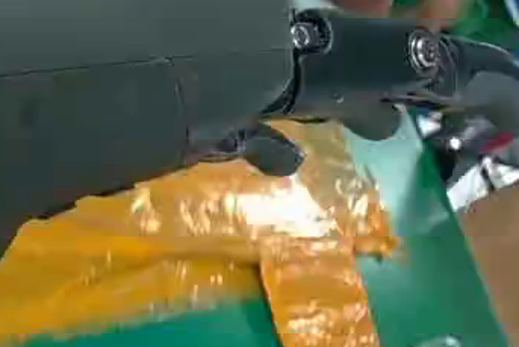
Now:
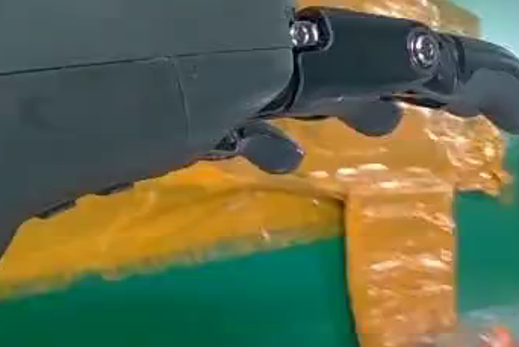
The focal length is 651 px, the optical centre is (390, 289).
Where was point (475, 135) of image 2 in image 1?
[360, 207]
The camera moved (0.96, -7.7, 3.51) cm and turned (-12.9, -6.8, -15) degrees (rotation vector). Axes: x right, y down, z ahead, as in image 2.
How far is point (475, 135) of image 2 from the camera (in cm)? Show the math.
In image 1: (360, 207)
Lens distortion: small
Corrected for the turn = (360, 207) rotated by (12.9, 6.8, 15) degrees = (481, 57)
Shift in y = 57 − 135 = -78 px
Pixels from centre = 57 − 289 = -232 px
Depth = (focal length × move down − pixels from centre × move ahead) / shift = (651 × (-7.7) − (-232) × 3.51) / (-78) = (-5012.7 − (-814.32)) / (-78) = -4198.38 / (-78) = 53.8 cm
